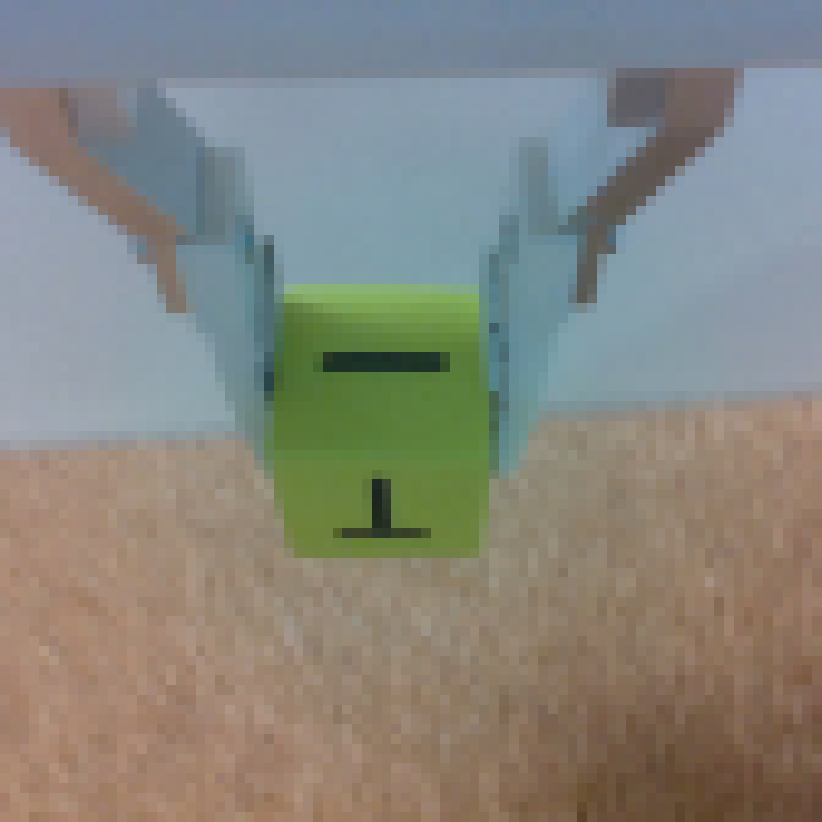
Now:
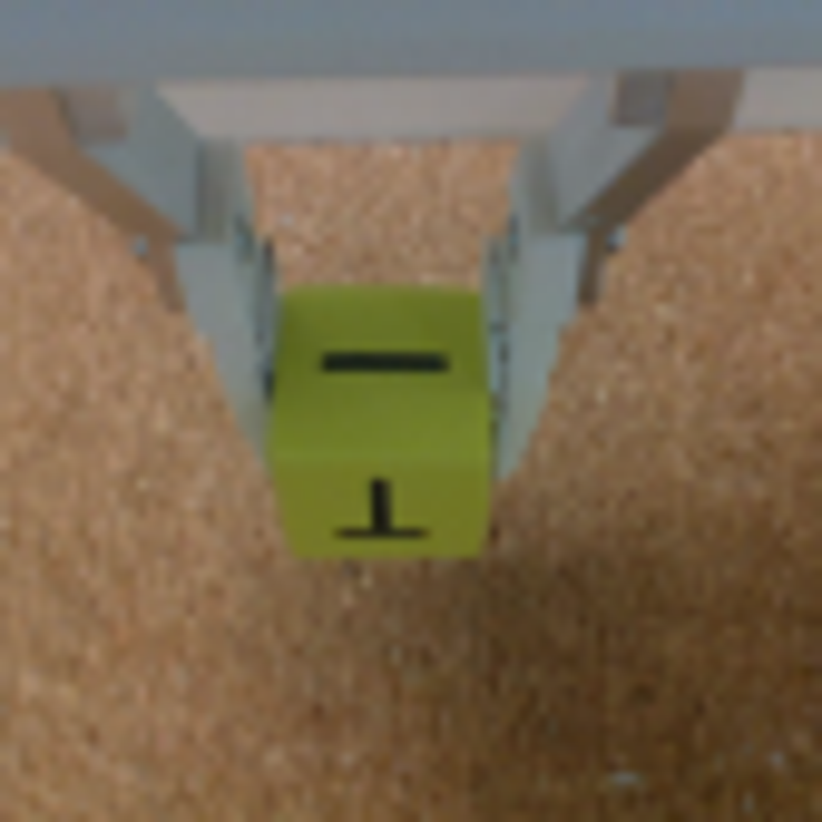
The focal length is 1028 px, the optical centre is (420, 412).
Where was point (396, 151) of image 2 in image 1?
hidden
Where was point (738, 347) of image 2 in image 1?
[782, 606]
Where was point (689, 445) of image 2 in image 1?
[750, 707]
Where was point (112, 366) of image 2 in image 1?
[209, 651]
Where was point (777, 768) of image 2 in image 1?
out of view
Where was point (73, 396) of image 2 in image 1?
[175, 682]
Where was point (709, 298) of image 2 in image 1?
[749, 559]
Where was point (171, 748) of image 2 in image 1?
out of view
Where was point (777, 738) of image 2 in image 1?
out of view
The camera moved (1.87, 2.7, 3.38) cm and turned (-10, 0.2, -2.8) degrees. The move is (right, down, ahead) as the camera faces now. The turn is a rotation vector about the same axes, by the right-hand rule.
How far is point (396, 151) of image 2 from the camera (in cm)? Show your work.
Same point in image 1: hidden, so can't triangulate
Depth ≈ 33.2 cm
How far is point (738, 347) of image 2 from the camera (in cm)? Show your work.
Same point in image 1: (782, 606)
Lens distortion: small
Without the rotation = (782, 606) rotated by (10, -0.2, 2.8) degrees = (766, 441)
Shift in y = 441 - 347 = 94 px
Pixels from centre = 441 - 412 = 29 px
Depth = (focal length · move down - pixels from centre · move ahead) / shift = (1028 · 2.7 - 29 · 3.38) / 94 = (2775.6 - 98.02) / 94 = 2677.58 / 94 = 28.5 cm
